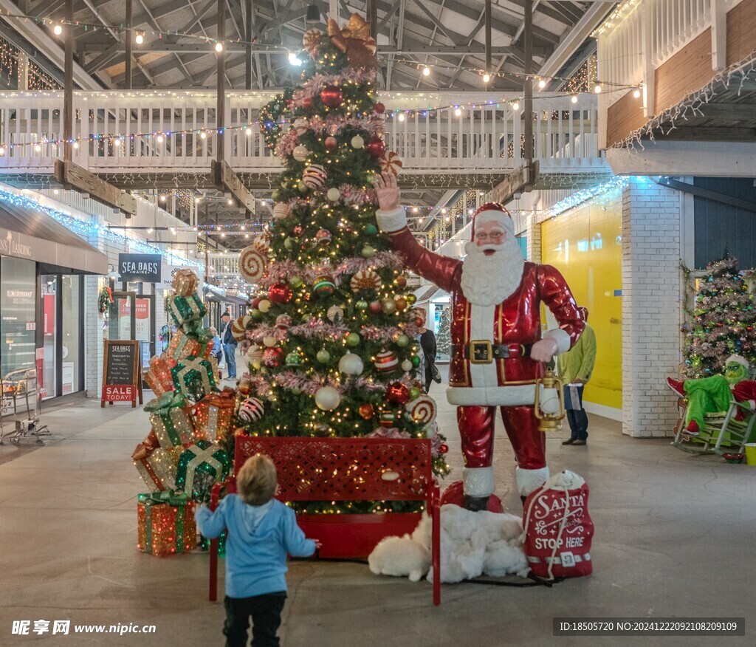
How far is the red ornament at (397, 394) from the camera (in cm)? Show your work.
Edge pixels: (397, 381), (397, 405)
True size ≈ 16.5 cm
Size in the image = 405 − 381 = 24 px
Focal length ≈ 720 px
Distance from the camera = focal length × true size ÷ size in the image = 720 × 16.5 ÷ 24 = 495.0 cm
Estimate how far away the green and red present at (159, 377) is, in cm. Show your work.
Edge pixels: (161, 353), (161, 396)
True size ≈ 30.8 cm
Size in the image = 396 − 353 = 43 px
Distance from the camera = focal length × true size ÷ size in the image = 720 × 30.8 ÷ 43 = 515.7 cm
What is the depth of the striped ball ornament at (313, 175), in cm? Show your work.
Edge pixels: (314, 164), (314, 189)
True size ≈ 18.1 cm
Size in the image = 189 − 164 = 25 px
Distance from the camera = focal length × true size ÷ size in the image = 720 × 18.1 ÷ 25 = 521.3 cm
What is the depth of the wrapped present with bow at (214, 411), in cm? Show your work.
Edge pixels: (214, 392), (214, 442)
True size ≈ 35.2 cm
Size in the image = 442 − 392 = 50 px
Distance from the camera = focal length × true size ÷ size in the image = 720 × 35.2 ÷ 50 = 506.9 cm
